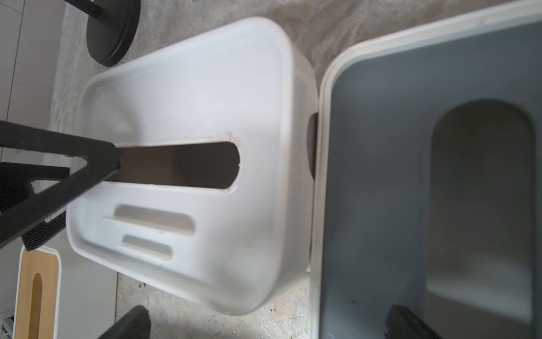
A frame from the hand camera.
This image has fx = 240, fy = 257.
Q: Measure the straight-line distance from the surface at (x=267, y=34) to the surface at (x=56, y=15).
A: Roughly 0.654 metres.
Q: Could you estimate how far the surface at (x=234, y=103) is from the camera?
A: Around 0.118 metres.
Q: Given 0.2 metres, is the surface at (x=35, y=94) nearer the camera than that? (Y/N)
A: N
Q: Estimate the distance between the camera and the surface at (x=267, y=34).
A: The camera is 0.107 metres from the surface at (x=267, y=34).
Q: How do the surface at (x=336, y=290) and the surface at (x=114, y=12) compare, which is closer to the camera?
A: The closer one is the surface at (x=336, y=290).
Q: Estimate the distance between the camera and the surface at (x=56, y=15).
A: Close to 0.515 metres.
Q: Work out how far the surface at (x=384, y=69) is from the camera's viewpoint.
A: It's about 0.111 metres away.
